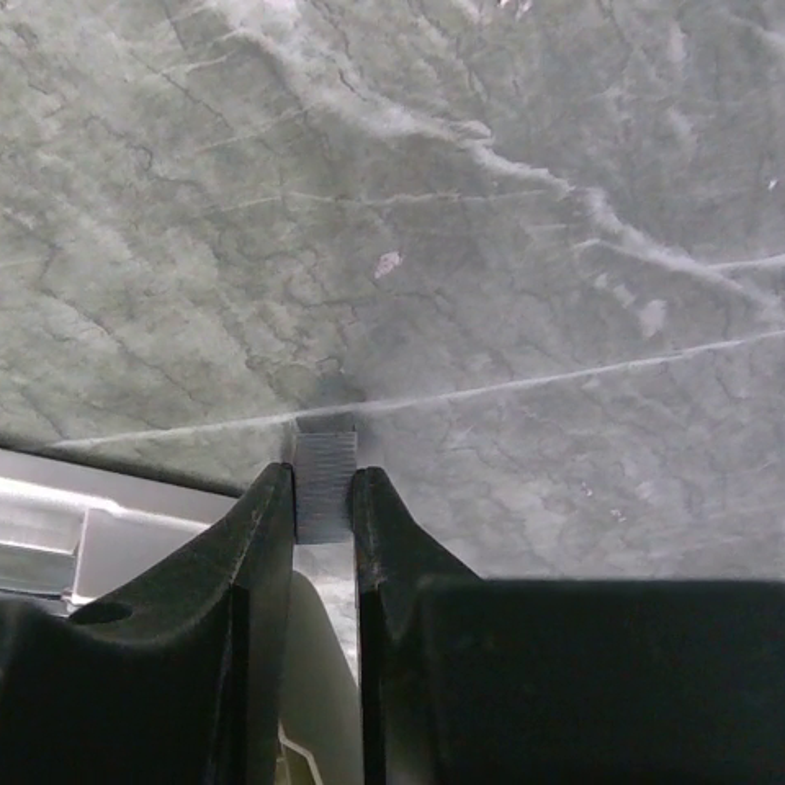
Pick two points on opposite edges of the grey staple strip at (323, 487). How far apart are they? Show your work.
True size ≈ 2.3 cm
Endpoints: (323, 432), (323, 542)
Size in pixels = 542 - 432 = 110 px
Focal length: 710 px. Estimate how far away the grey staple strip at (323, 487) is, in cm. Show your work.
Depth = focal length × true size / size in pixels = 710 × 2.3 / 110 = 14.8 cm
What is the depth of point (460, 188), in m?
0.11
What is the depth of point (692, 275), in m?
0.13
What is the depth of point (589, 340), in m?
0.14
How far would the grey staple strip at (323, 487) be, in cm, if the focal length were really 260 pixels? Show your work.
Depth = focal length × true size / size in pixels = 260 × 2.3 / 110 = 5.4 cm
